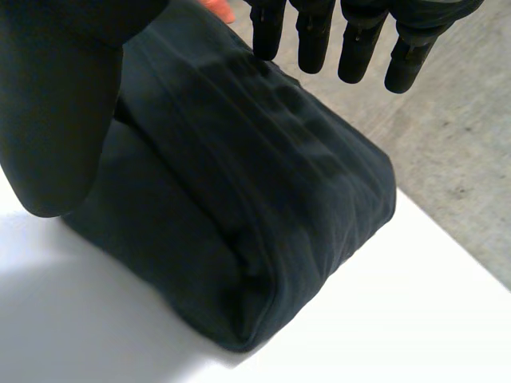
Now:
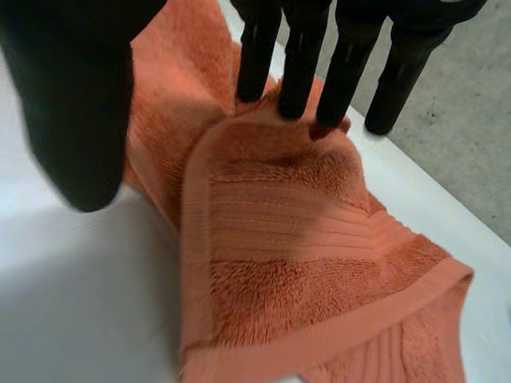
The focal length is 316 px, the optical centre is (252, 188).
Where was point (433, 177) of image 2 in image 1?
[462, 246]
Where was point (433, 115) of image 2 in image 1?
[461, 190]
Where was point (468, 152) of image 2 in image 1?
[495, 226]
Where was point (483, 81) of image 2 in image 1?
[507, 166]
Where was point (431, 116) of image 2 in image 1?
[460, 192]
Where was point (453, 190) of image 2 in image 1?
[481, 259]
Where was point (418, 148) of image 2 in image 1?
[448, 218]
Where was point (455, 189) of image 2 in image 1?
[483, 259]
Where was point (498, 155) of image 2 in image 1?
out of view
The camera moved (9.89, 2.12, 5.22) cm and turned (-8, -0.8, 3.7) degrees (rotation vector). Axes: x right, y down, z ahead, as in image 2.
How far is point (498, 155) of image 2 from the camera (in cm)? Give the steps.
Same point in image 1: out of view, so can't triangulate
Estimated depth ≈ 50.1 cm
